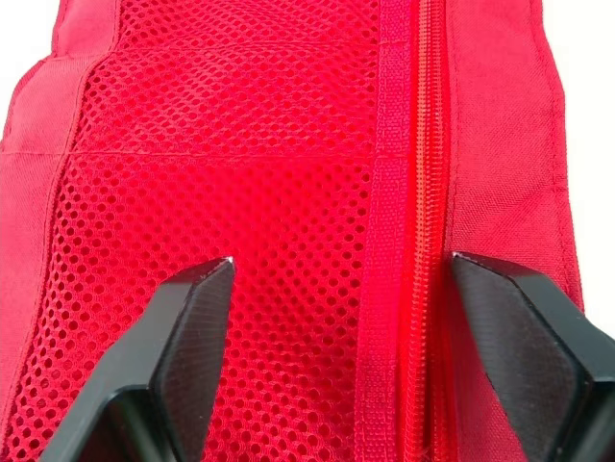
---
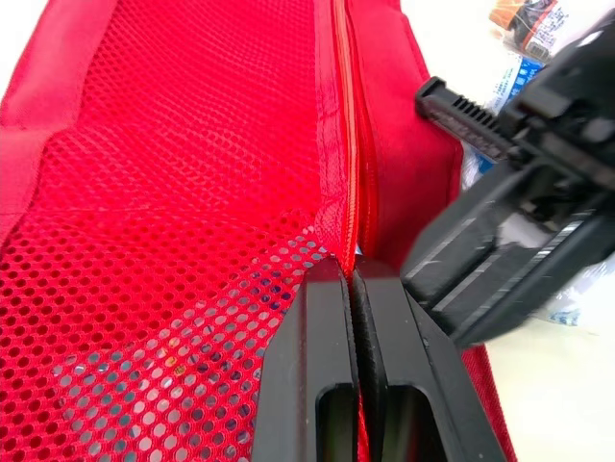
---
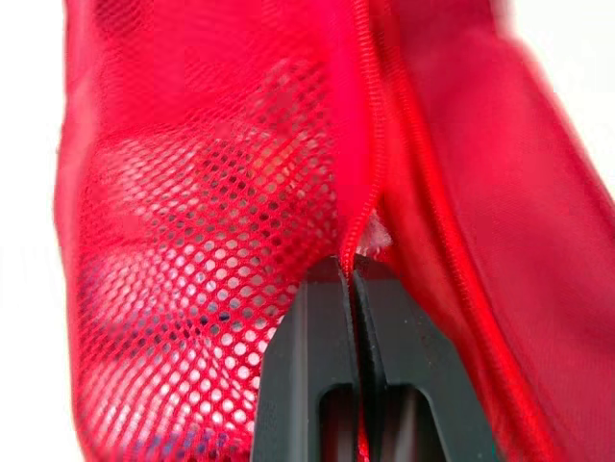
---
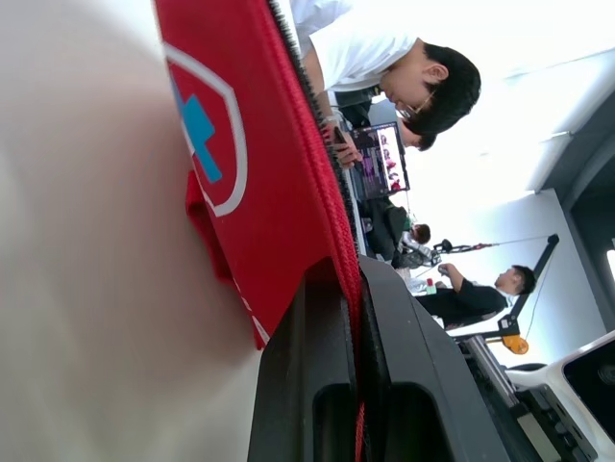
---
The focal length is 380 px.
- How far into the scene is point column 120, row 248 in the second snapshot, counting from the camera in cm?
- 12.4 cm, roughly.
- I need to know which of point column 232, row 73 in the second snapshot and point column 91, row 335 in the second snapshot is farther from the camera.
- It's point column 232, row 73 in the second snapshot.
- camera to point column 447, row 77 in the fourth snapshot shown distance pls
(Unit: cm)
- Somewhere near 94.9 cm.
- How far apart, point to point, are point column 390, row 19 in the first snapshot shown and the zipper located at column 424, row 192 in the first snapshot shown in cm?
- It comes to 6.6 cm.
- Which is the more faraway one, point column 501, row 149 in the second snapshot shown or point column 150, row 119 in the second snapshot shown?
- Point column 150, row 119 in the second snapshot shown is deeper.
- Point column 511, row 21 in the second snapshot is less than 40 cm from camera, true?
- yes
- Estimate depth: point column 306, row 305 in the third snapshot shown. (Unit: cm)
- I'd estimate 7.1 cm.
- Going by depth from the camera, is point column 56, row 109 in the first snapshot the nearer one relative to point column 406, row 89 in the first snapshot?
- no
